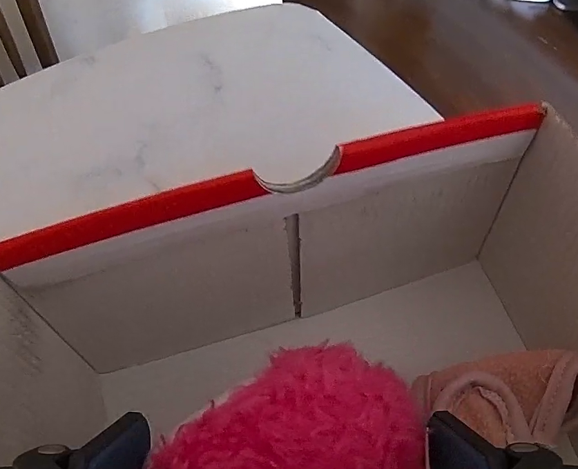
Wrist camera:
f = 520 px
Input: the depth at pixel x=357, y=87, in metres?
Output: approximately 0.351 metres
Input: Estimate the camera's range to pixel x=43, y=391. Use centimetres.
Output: approximately 16.3 centimetres
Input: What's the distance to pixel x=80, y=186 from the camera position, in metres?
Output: approximately 0.310 metres
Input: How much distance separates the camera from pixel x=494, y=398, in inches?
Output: approximately 7.0 inches
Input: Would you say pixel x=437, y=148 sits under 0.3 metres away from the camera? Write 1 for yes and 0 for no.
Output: 1
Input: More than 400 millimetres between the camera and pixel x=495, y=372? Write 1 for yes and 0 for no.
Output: 0
